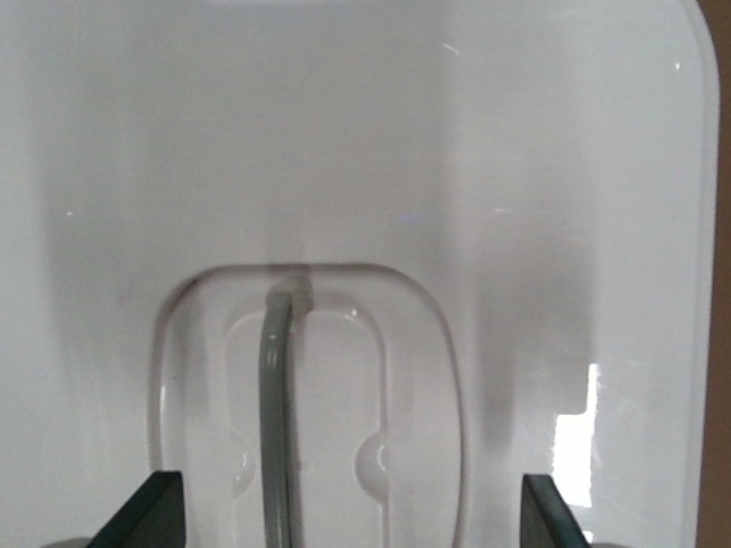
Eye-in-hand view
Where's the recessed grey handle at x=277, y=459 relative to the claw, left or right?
left
